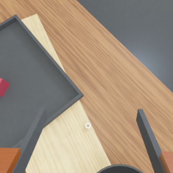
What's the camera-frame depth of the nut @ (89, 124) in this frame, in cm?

Around 30.6 centimeters.

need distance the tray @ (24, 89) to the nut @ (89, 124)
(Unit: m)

Around 0.148 meters.

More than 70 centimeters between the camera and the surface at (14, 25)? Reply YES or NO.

NO.

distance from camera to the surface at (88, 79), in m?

Around 0.337 meters.

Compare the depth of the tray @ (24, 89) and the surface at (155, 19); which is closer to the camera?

The tray @ (24, 89).

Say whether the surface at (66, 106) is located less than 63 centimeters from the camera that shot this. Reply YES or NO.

YES.

